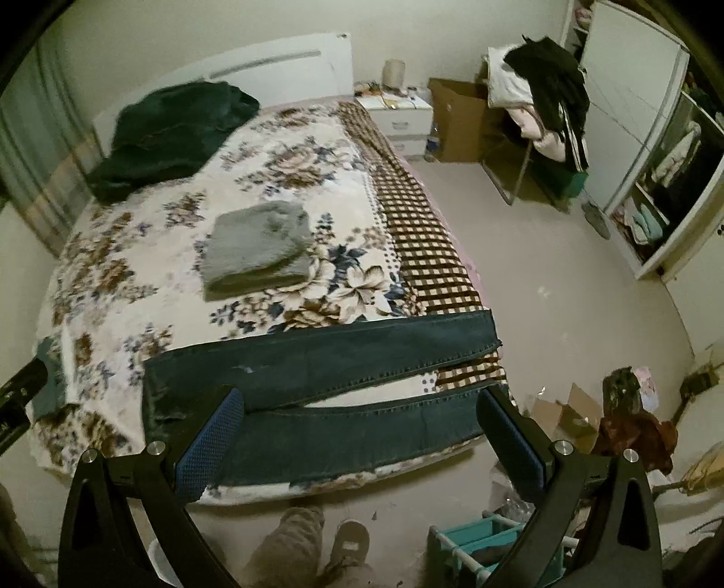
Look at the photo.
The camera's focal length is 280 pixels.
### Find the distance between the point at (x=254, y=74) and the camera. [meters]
Approx. 0.952 meters

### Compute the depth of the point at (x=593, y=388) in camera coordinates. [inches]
Approx. 34.0 inches

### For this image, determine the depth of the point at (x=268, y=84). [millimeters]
Approx. 1030 millimeters

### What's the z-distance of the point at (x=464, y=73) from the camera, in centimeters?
Approx. 119.7 centimeters

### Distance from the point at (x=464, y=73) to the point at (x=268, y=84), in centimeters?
Approx. 116.3 centimeters

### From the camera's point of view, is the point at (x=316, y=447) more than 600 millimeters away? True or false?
False

